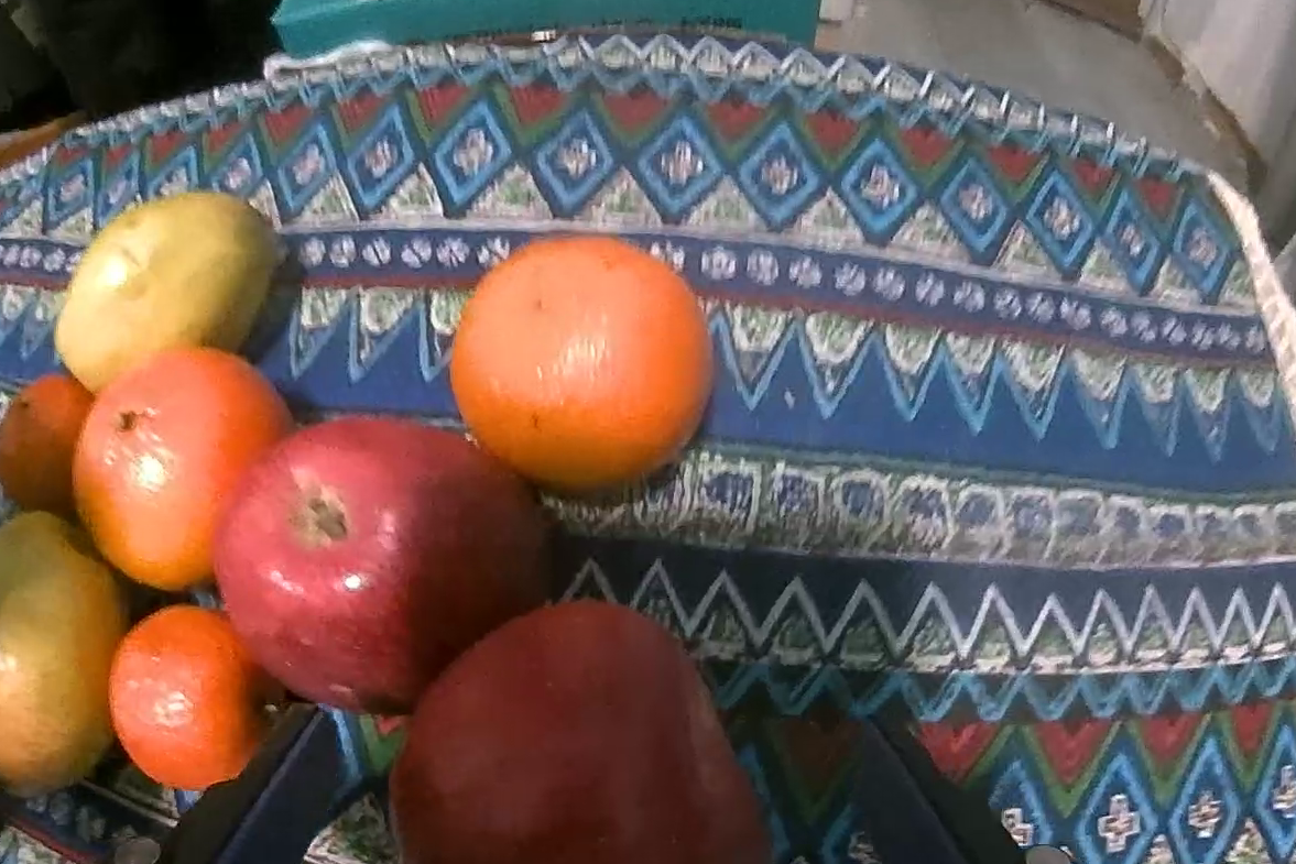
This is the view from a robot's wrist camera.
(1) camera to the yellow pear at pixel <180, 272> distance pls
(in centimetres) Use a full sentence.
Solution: The distance from the camera to the yellow pear at pixel <180, 272> is 16.3 centimetres.
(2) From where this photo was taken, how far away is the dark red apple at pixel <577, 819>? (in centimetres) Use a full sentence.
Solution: The distance between the lens and the dark red apple at pixel <577, 819> is 9.1 centimetres.
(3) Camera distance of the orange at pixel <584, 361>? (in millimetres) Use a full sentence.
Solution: The depth of the orange at pixel <584, 361> is 142 millimetres.
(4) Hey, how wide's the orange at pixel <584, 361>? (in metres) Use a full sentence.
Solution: The span of the orange at pixel <584, 361> from edge to edge is 0.062 metres.
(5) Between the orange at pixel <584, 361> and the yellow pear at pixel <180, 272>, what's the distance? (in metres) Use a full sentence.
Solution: The segment joining the orange at pixel <584, 361> and the yellow pear at pixel <180, 272> has a length of 0.128 metres.
